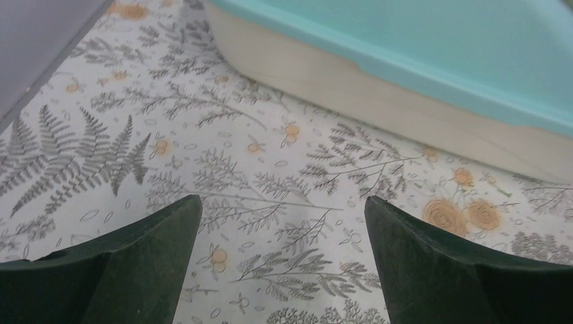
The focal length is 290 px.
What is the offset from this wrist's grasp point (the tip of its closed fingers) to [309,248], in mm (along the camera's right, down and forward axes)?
(19, 45, 72)

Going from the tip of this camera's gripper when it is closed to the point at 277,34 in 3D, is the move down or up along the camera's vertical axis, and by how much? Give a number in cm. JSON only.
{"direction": "up", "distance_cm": 11.5}

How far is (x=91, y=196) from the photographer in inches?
8.59

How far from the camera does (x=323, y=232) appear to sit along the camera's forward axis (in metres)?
0.229

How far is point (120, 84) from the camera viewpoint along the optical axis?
0.276 meters

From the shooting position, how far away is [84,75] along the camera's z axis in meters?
0.276

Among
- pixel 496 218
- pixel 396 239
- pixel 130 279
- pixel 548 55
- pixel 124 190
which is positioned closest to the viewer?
pixel 130 279

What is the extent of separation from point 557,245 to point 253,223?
0.876 ft

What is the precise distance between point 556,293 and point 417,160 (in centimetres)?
24.7

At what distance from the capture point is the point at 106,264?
0.072 meters

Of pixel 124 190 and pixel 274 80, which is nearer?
pixel 124 190

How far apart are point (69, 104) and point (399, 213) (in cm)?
28.8

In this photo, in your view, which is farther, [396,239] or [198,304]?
[198,304]

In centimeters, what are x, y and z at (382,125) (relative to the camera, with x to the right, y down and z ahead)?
(8.9, -3.8, 27.5)

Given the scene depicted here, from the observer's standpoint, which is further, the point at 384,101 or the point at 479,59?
the point at 384,101

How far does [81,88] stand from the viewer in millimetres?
268

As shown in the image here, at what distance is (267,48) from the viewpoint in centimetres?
23.4

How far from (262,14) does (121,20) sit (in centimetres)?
21.1

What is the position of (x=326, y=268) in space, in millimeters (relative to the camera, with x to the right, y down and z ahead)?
(29, 77, 215)

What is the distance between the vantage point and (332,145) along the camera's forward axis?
0.900 feet

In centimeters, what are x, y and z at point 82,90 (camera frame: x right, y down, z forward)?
(-19.1, -7.0, 26.7)

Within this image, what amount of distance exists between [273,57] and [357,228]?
0.157m

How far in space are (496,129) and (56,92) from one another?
14.90 inches

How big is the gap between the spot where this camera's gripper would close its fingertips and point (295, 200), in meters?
0.092

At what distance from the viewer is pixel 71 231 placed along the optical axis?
0.667 feet

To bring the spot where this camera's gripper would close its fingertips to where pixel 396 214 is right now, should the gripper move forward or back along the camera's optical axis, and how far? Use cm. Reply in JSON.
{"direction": "back", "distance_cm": 3.7}

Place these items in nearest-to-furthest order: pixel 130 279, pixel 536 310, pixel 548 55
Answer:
pixel 536 310
pixel 130 279
pixel 548 55
